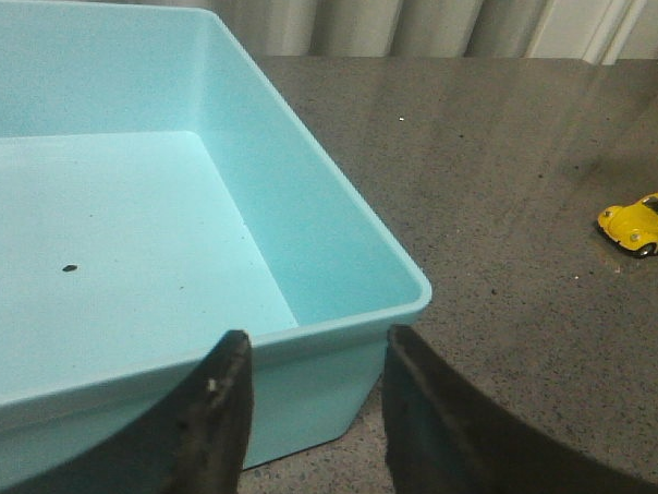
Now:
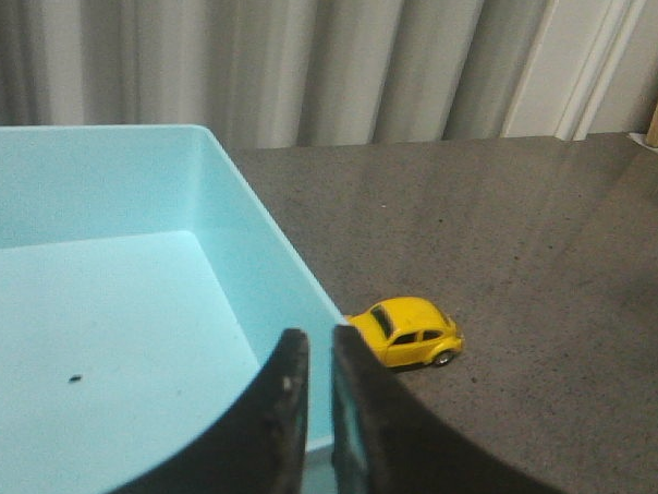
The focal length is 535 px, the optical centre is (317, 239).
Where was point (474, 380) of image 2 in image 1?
[494, 292]
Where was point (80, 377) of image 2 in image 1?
[75, 267]
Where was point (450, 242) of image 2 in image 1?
[471, 158]
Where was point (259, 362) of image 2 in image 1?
[268, 262]
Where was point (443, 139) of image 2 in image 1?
[466, 55]
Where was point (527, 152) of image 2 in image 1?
[554, 73]
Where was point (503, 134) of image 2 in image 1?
[529, 54]
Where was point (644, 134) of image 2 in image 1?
out of view
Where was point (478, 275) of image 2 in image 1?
[500, 191]
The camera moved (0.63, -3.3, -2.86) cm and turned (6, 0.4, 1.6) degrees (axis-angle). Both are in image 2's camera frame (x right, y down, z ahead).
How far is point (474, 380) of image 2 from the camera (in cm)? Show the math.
Same point in image 1: (494, 292)
Lens distortion: small
With the camera's turn undone = (494, 292) rotated by (-6, -0.4, -1.6) degrees = (495, 344)
Shift in y = 344 - 380 = -36 px
Pixels from centre = 344 - 239 = 105 px
Depth = (focal length · move down - pixels from centre · move ahead) / shift = (535 · (-3.3) - 105 · (-2.86)) / (-36) = (-1765.5 - (-300.3)) / (-36) = -1465.2 / (-36) = 40.7 cm
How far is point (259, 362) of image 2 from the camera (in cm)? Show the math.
Same point in image 1: (268, 262)
Lens distortion: small
With the camera's turn undone = (268, 262) rotated by (-6, -0.4, -1.6) degrees = (265, 320)
Shift in y = 320 - 362 = -42 px
Pixels from centre = 320 - 239 = 81 px
Depth = (focal length · move down - pixels from centre · move ahead) / shift = (535 · (-3.3) - 81 · (-2.86)) / (-42) = (-1765.5 - (-231.66)) / (-42) = -1533.84 / (-42) = 36.5 cm
